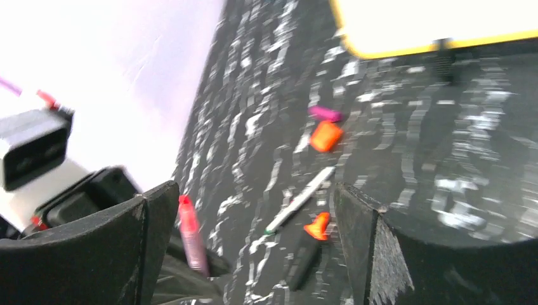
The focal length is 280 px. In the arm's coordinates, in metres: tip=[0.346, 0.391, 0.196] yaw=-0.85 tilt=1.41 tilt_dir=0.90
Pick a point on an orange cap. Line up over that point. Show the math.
Orange cap: pixel (314, 229)
Spot straight below the gripper: (396, 229)
Error right in the image ≈ -0.092 m
Error up in the image ≈ 0.015 m
Image right, in the arm's axes = (cos(yaw), sin(yaw)) = (cos(-0.85), sin(-0.85)) = (0.660, -0.751)
Image up, in the arm's axes = (-sin(yaw), cos(yaw)) = (0.751, 0.660)
Move = error right × image right + error up × image up = -0.092 × (0.660, -0.751) + 0.015 × (0.751, 0.660) = (-0.049, 0.079) m
New position = tip + move = (0.346, 0.391) + (-0.049, 0.079) = (0.297, 0.470) m
Length of the move = √((-0.049)² + 0.079²) = 0.093 m
Lined up before the move (within 0.02 m)? 0.093 ≥ 0.02, so no
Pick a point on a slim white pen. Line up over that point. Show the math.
Slim white pen: pixel (325, 173)
Spot straight below the gripper: (396, 229)
Error right in the image ≈ -0.069 m
Error up in the image ≈ 0.078 m
Image right, in the arm's axes = (cos(yaw), sin(yaw)) = (cos(-0.85), sin(-0.85)) = (0.660, -0.751)
Image up, in the arm's axes = (-sin(yaw), cos(yaw)) = (0.751, 0.660)
Move = error right × image right + error up × image up = -0.069 × (0.660, -0.751) + 0.078 × (0.751, 0.660) = (0.013, 0.103) m
New position = tip + move = (0.346, 0.391) + (0.013, 0.103) = (0.359, 0.494) m
Length of the move = √(0.013² + 0.103²) = 0.104 m
Lined up before the move (within 0.02 m)? 0.104 ≥ 0.02, so no
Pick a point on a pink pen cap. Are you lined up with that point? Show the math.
Pink pen cap: pixel (323, 114)
Spot straight below the gripper: (396, 229)
Error right in the image ≈ -0.057 m
Error up in the image ≈ 0.154 m
Image right, in the arm's axes = (cos(yaw), sin(yaw)) = (cos(-0.85), sin(-0.85)) = (0.660, -0.751)
Image up, in the arm's axes = (-sin(yaw), cos(yaw)) = (0.751, 0.660)
Move = error right × image right + error up × image up = -0.057 × (0.660, -0.751) + 0.154 × (0.751, 0.660) = (0.078, 0.144) m
New position = tip + move = (0.346, 0.391) + (0.078, 0.144) = (0.424, 0.535) m
Length of the move = √(0.078² + 0.144²) = 0.164 m
Lined up (within 0.02 m)? 0.164 ≥ 0.02, so no
